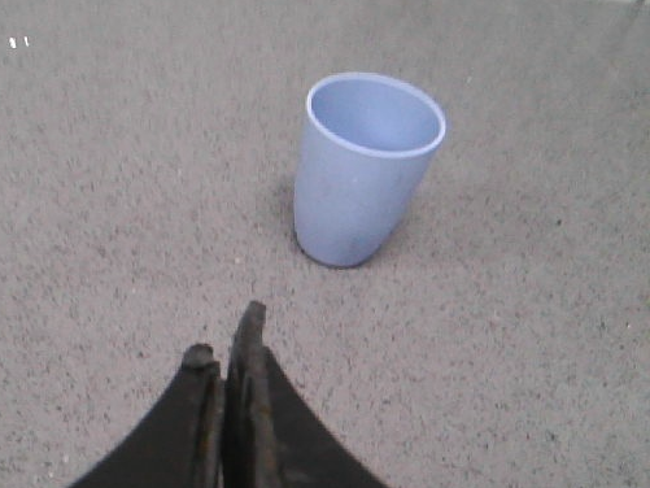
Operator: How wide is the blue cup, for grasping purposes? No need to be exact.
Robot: I'd put it at 7 cm.
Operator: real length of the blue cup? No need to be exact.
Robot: Somewhere around 12 cm.
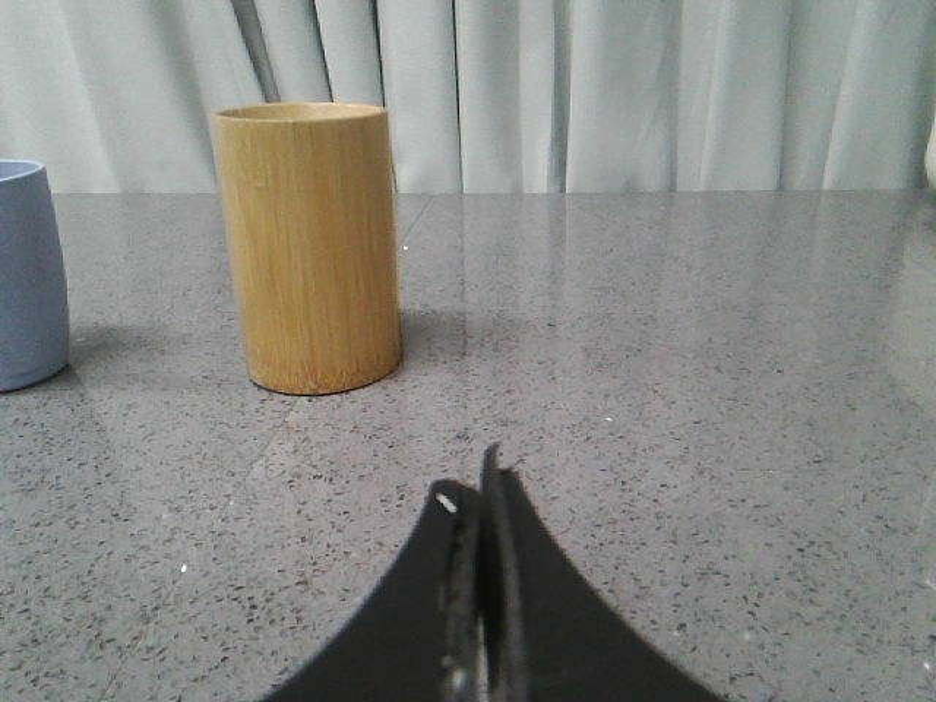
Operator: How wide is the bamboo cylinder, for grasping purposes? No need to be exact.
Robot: I'd put it at 8 cm.
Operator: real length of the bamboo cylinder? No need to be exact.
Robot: Somewhere around 15 cm.
